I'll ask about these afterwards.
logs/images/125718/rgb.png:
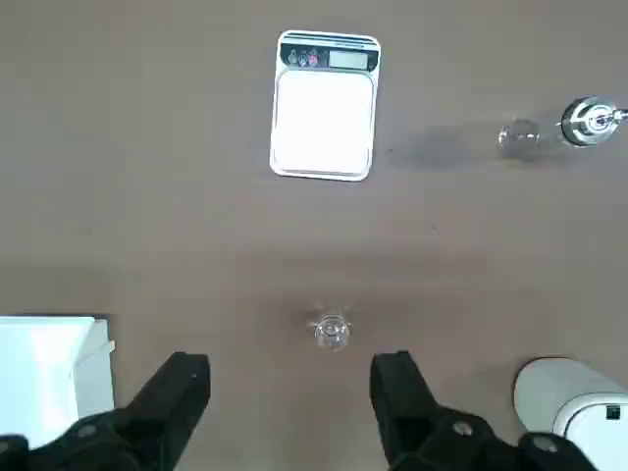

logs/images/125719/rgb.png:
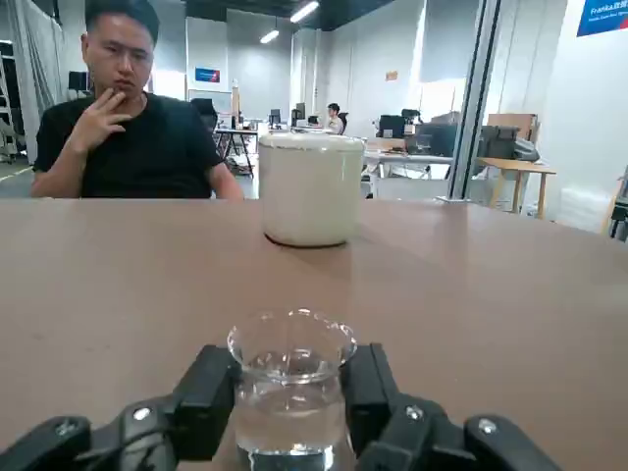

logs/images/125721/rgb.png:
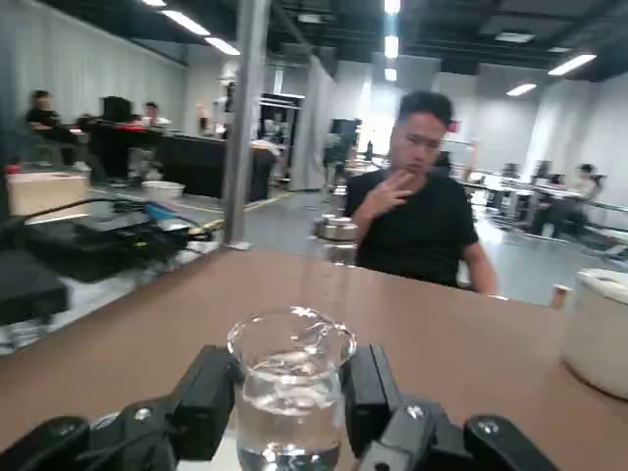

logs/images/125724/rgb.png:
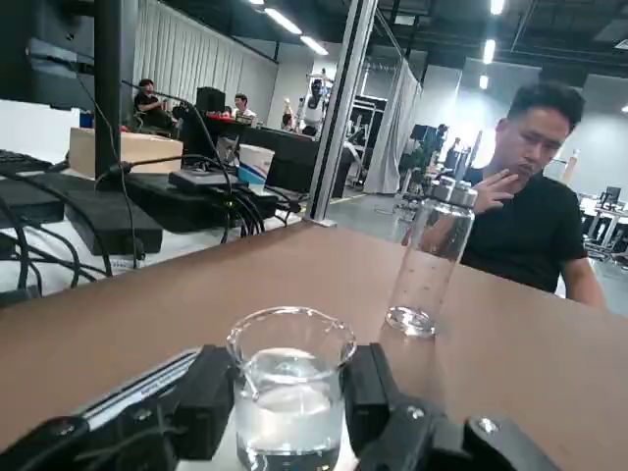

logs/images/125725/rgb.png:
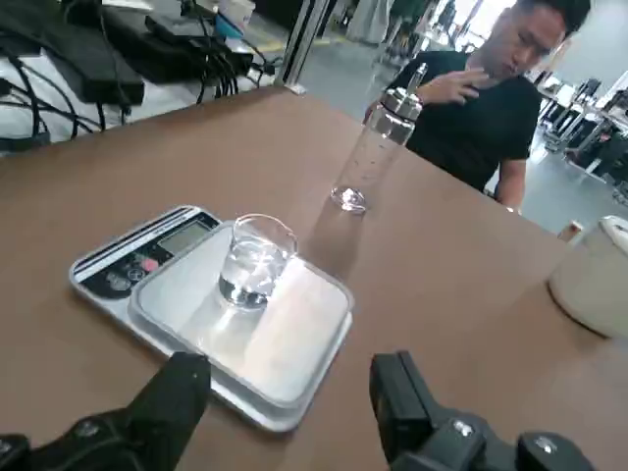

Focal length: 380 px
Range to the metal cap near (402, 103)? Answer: Estimated at 18.2in.
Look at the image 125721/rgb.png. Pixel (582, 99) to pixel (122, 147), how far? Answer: ~298.5in
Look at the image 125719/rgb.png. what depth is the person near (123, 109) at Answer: Around 40.7in.
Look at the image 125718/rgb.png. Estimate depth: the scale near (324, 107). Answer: It's 21.3in away.
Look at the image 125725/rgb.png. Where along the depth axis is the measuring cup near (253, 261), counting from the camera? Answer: It's about 10.8in away.
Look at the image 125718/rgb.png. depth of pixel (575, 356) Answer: Close to 24.4in.
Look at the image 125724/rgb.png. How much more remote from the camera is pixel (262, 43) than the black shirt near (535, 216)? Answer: About 208.7in.
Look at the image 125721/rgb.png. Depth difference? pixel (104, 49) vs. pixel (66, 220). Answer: 201.6in farther.
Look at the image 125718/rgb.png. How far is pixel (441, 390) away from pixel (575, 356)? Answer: approx 8.8in
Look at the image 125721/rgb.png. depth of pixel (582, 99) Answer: 253.9in or so.
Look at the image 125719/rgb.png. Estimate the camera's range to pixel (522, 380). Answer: 9.8in or so.
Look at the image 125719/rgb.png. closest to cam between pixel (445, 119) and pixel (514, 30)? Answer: Looks like pixel (445, 119).
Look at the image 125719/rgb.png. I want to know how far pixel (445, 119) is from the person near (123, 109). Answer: It's about 102.5in.
